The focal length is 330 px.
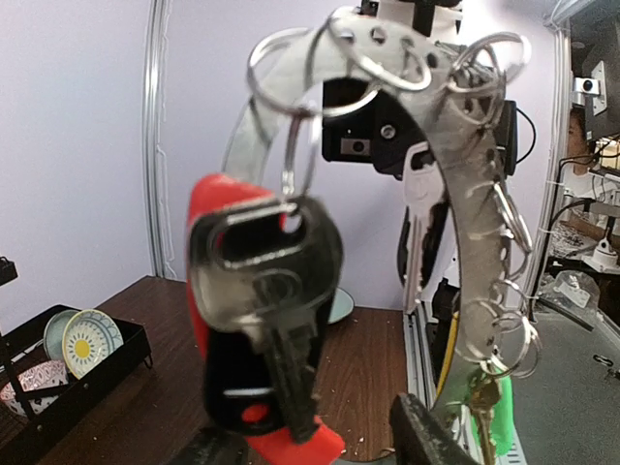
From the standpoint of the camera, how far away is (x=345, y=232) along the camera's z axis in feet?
2.47

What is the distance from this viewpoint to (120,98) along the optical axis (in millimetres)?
664

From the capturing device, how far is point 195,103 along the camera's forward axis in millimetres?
749

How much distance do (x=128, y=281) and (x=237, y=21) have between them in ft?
2.41

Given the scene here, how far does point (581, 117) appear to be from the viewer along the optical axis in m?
0.57

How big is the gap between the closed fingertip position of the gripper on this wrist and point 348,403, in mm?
402

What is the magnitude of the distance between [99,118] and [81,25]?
231mm

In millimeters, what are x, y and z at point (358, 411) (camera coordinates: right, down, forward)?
(58, 247, 432)

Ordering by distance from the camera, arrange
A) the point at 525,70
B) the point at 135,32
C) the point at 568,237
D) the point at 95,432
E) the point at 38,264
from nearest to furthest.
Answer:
the point at 95,432 < the point at 38,264 < the point at 525,70 < the point at 135,32 < the point at 568,237

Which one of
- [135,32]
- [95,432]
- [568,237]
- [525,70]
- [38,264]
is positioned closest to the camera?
[95,432]

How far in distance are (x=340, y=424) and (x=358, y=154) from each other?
15.09 inches

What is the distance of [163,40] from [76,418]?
0.90m

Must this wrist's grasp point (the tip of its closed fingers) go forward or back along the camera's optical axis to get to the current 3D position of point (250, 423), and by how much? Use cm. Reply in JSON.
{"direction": "back", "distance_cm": 1.8}

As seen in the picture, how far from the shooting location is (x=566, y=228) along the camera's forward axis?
124.0cm

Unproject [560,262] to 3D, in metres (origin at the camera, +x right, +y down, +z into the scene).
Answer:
(0.941, 0.078, 1.033)

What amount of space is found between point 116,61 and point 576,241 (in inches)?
72.42

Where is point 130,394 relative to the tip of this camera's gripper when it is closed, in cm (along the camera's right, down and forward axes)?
(-29.6, 18.6, 31.8)

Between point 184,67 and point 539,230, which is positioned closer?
point 539,230

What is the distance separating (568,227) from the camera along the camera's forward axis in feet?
4.04

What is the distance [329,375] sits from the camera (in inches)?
20.16

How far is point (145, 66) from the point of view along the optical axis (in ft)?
2.35

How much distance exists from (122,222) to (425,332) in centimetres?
78.0

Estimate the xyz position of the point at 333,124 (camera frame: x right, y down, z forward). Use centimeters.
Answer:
(0.8, -6.2, 16.4)

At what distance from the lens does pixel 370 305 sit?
76.7 cm

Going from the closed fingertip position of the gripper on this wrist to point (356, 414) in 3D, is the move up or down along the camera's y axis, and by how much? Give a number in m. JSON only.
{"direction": "down", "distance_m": 0.196}

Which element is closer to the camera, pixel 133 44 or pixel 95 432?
pixel 95 432

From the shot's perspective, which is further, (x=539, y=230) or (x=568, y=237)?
(x=568, y=237)
